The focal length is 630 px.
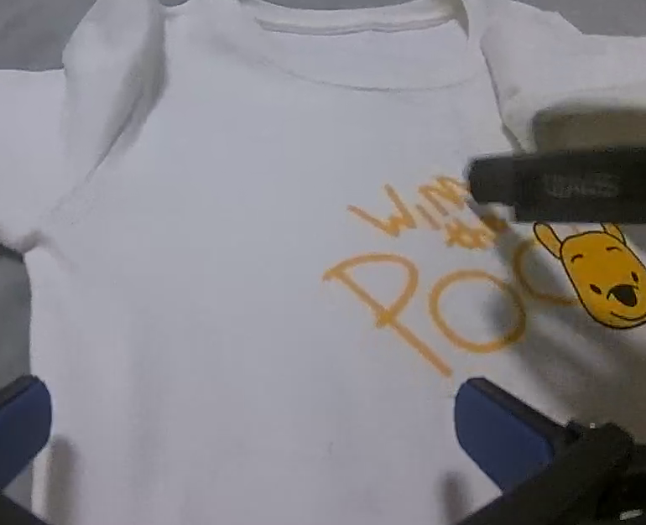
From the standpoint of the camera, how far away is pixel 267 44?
0.296 metres

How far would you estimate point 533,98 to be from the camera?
0.987 feet

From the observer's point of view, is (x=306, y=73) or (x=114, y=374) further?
(x=306, y=73)

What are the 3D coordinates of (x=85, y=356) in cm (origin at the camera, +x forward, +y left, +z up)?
(17.6, 7.0, -2.9)

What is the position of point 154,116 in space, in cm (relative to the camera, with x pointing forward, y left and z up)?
(25.5, 7.1, 6.2)

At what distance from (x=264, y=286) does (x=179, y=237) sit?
0.115ft

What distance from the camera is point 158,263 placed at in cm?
20.5

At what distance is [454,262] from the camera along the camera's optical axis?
22.6 centimetres

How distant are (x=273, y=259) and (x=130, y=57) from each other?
11.0 centimetres

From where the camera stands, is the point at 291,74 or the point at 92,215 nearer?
the point at 92,215

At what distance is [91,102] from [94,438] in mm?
141

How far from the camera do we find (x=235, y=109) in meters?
0.265

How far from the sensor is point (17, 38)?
0.289m

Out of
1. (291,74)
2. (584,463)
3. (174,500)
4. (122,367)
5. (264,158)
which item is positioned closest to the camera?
(584,463)

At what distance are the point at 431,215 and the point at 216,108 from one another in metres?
0.103

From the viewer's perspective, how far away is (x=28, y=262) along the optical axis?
193 millimetres

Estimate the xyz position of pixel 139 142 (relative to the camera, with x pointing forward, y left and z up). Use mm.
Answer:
(243, 73, 48)

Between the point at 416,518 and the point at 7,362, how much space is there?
0.130 meters

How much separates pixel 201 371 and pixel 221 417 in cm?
1.6

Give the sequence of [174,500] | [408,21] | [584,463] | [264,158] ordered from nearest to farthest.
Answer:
1. [584,463]
2. [174,500]
3. [264,158]
4. [408,21]

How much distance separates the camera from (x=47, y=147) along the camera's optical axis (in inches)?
9.05

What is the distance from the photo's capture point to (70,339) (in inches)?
7.03
